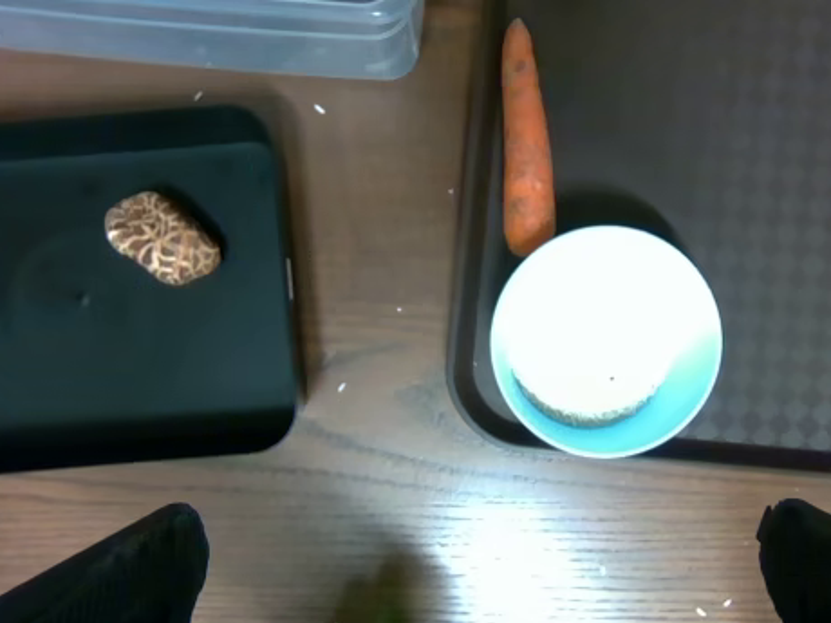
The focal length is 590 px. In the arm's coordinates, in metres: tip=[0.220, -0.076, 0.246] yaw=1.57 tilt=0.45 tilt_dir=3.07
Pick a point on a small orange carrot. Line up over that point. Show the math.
Small orange carrot: pixel (524, 134)
Going straight down, the gripper lands at: (468, 378)
Gap right in the image ≈ 0.029 m
Gap up in the image ≈ 0.138 m
Image right, in the arm's axes = (cos(yaw), sin(yaw)) = (cos(1.57), sin(1.57)) = (0.001, 1.000)
Image up, in the arm's axes = (-sin(yaw), cos(yaw)) = (-1.000, 0.001)
Move = gap right × image right + gap up × image up = 0.029 × (0.001, 1.000) + 0.138 × (-1.000, 0.001) = (-0.138, 0.029) m
New position = tip + move = (0.220, -0.076) + (-0.138, 0.029) = (0.082, -0.047) m
Distance to move = √((-0.138)² + 0.029²) = 0.141 m
Lined up to begin with (within 0.02 m)? 0.141 ≥ 0.02, so no
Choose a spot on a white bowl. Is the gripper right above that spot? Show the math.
White bowl: pixel (606, 340)
Going straight down, the gripper lands at: (468, 378)
Gap right in the image ≈ 0.078 m
Gap up in the image ≈ 0.024 m
Image right, in the arm's axes = (cos(yaw), sin(yaw)) = (cos(1.57), sin(1.57)) = (0.001, 1.000)
Image up, in the arm's axes = (-sin(yaw), cos(yaw)) = (-1.000, 0.001)
Move = gap right × image right + gap up × image up = 0.078 × (0.001, 1.000) + 0.024 × (-1.000, 0.001) = (-0.024, 0.078) m
New position = tip + move = (0.220, -0.076) + (-0.024, 0.078) = (0.196, 0.002) m
Distance to move = √((-0.024)² + 0.078²) = 0.082 m
Lined up (within 0.02 m)? 0.082 ≥ 0.02, so no
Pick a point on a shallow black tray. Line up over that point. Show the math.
Shallow black tray: pixel (11, 362)
Going straight down, the gripper lands at: (468, 378)
Gap right in the image ≈ -0.275 m
Gap up in the image ≈ 0.007 m
Image right, in the arm's axes = (cos(yaw), sin(yaw)) = (cos(1.57), sin(1.57)) = (0.001, 1.000)
Image up, in the arm's axes = (-sin(yaw), cos(yaw)) = (-1.000, 0.001)
Move = gap right × image right + gap up × image up = -0.275 × (0.001, 1.000) + 0.007 × (-1.000, 0.001) = (-0.007, -0.275) m
New position = tip + move = (0.220, -0.076) + (-0.007, -0.275) = (0.213, -0.351) m
Distance to move = √((-0.007)² + (-0.275)²) = 0.275 m
Lined up to begin with (within 0.02 m)? 0.275 ≥ 0.02, so no
